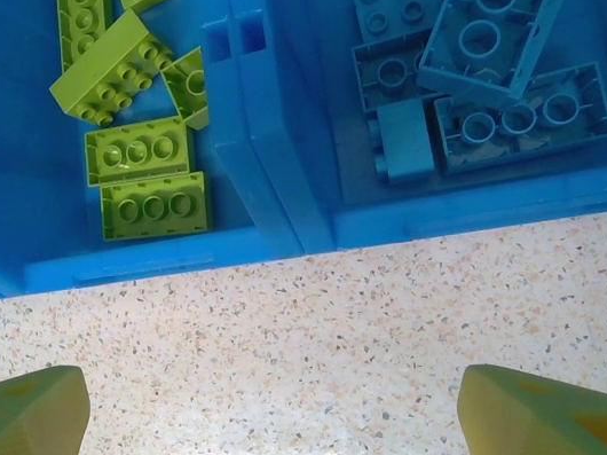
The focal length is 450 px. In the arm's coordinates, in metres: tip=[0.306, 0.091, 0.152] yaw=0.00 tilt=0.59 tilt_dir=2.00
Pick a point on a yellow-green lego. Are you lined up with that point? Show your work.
Yellow-green lego: pixel (121, 64)
Spot straight below the gripper: (346, 308)
Gap right in the image ~ -0.110 m
Gap up in the image ~ 0.129 m
Image right, in the arm's axes = (cos(yaw), sin(yaw)) = (cos(0.00), sin(0.00)) = (1.000, 0.000)
Image up, in the arm's axes = (-sin(yaw), cos(yaw)) = (0.000, 1.000)
Move = gap right * image right + gap up * image up = -0.110 * (1.000, 0.000) + 0.129 * (0.000, 1.000) = (-0.110, 0.129) m
New position = tip + move = (0.306, 0.091) + (-0.110, 0.129) = (0.196, 0.220) m
Length of the move = sqrt((-0.110)**2 + 0.129**2) = 0.170 m
Lined up (within 0.02 m)? 0.170 >= 0.02, so no
